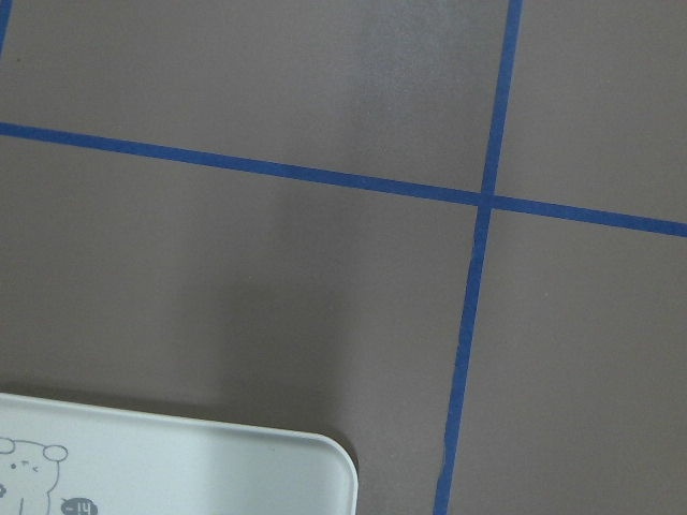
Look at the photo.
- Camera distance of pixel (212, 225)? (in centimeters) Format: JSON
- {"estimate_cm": 38.2}
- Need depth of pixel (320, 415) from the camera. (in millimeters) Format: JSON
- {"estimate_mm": 373}
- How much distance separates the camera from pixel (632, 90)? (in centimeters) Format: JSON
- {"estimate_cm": 37.5}
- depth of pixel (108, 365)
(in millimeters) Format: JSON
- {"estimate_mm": 380}
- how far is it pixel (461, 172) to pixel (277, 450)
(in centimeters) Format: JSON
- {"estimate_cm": 25.0}
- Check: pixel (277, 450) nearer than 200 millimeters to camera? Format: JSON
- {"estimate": false}
